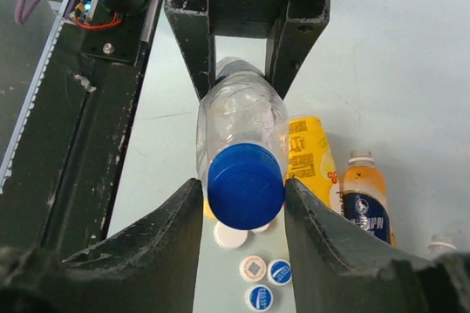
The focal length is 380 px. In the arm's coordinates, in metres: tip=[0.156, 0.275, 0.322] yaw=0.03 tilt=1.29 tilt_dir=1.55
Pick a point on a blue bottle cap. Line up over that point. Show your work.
Blue bottle cap: pixel (244, 174)
Spot straight below the gripper: (241, 185)
Offset right in the picture ≈ -0.001 m
Offset up in the picture ≈ 0.001 m
Picture right, in the arm's axes = (cos(yaw), sin(yaw)) = (cos(0.03), sin(0.03)) = (1.000, 0.030)
Picture up, in the arm's axes = (-sin(yaw), cos(yaw)) = (-0.030, 1.000)
Move = offset right × picture right + offset up × picture up = -0.001 × (1.000, 0.030) + 0.001 × (-0.030, 1.000) = (-0.001, 0.001) m
Goal = tip + move = (0.156, 0.275) + (-0.001, 0.001) = (0.155, 0.276) m
Distance to move = √((-0.001)² + 0.001²) = 0.001 m
Already lined up (within 0.02 m)? 0.001 < 0.02, so yes
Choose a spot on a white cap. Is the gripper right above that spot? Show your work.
White cap: pixel (223, 236)
Spot straight below the gripper: (241, 185)
Offset right in the picture ≈ 0.030 m (measured in the arm's xy plane; from this camera angle, the point appears left of the landing spot)
Offset up in the picture ≈ 0.026 m (measured in the arm's xy plane; from this camera angle, the point appears below the landing spot)
Picture right, in the arm's axes = (cos(yaw), sin(yaw)) = (cos(0.03), sin(0.03)) = (1.000, 0.030)
Picture up, in the arm's axes = (-sin(yaw), cos(yaw)) = (-0.030, 1.000)
Move = offset right × picture right + offset up × picture up = 0.030 × (1.000, 0.030) + 0.026 × (-0.030, 1.000) = (0.029, 0.027) m
Goal = tip + move = (0.156, 0.275) + (0.029, 0.027) = (0.185, 0.302) m
Distance to move = √(0.029² + 0.027²) = 0.040 m
Lined up (within 0.02 m)? 0.040 ≥ 0.02, so no
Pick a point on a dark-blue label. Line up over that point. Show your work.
Dark-blue label: pixel (364, 212)
Spot straight below the gripper: (241, 185)
Offset right in the picture ≈ 0.188 m
Offset up in the picture ≈ 0.050 m (measured in the arm's xy plane; from this camera angle, the point appears below the landing spot)
Picture right, in the arm's axes = (cos(yaw), sin(yaw)) = (cos(0.03), sin(0.03)) = (1.000, 0.030)
Picture up, in the arm's axes = (-sin(yaw), cos(yaw)) = (-0.030, 1.000)
Move = offset right × picture right + offset up × picture up = 0.188 × (1.000, 0.030) + 0.050 × (-0.030, 1.000) = (0.186, 0.056) m
Goal = tip + move = (0.156, 0.275) + (0.186, 0.056) = (0.342, 0.331) m
Distance to move = √(0.186² + 0.056²) = 0.194 m
Already lined up (within 0.02 m)? 0.194 ≥ 0.02, so no
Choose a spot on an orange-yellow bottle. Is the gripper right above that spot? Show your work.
Orange-yellow bottle: pixel (362, 183)
Spot straight below the gripper: (241, 185)
Offset right in the picture ≈ 0.189 m
Offset up in the picture ≈ 0.084 m
Picture right, in the arm's axes = (cos(yaw), sin(yaw)) = (cos(0.03), sin(0.03)) = (1.000, 0.030)
Picture up, in the arm's axes = (-sin(yaw), cos(yaw)) = (-0.030, 1.000)
Move = offset right × picture right + offset up × picture up = 0.189 × (1.000, 0.030) + 0.084 × (-0.030, 1.000) = (0.186, 0.090) m
Goal = tip + move = (0.156, 0.275) + (0.186, 0.090) = (0.342, 0.365) m
Distance to move = √(0.186² + 0.090²) = 0.207 m
Lined up (within 0.02 m)? 0.207 ≥ 0.02, so no
